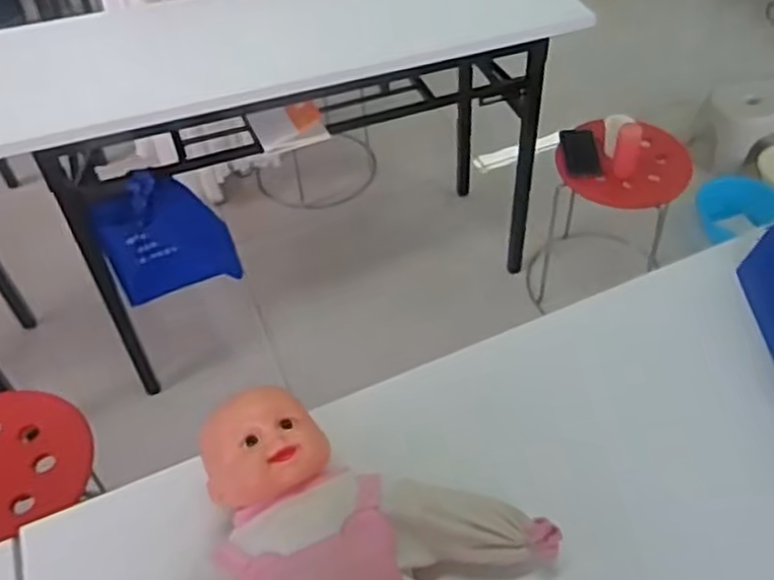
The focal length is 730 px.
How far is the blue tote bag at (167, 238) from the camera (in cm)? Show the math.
Edge pixels: (136, 172), (188, 287)
Physical size ≈ 25.1 cm
Apparent size = √((188 - 136)² + (287 - 172)²) = 126 px
Depth = focal length × physical size / apparent size = 730 × 25.1 / 126 = 145.4 cm
